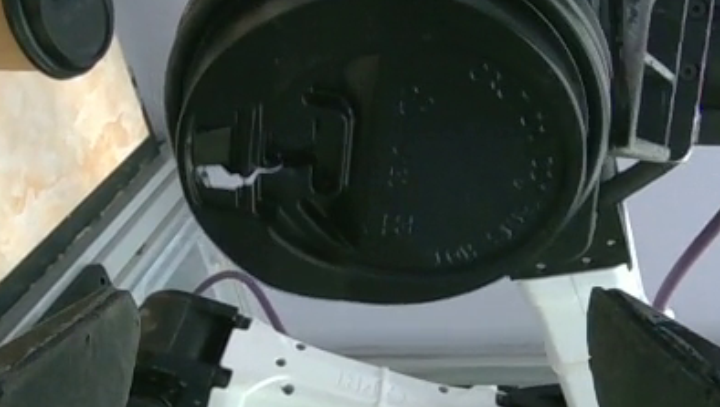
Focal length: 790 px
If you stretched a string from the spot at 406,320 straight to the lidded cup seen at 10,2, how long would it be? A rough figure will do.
Roughly 0.57 m in a straight line.
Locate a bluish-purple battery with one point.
I don't see the bluish-purple battery anywhere in the frame.
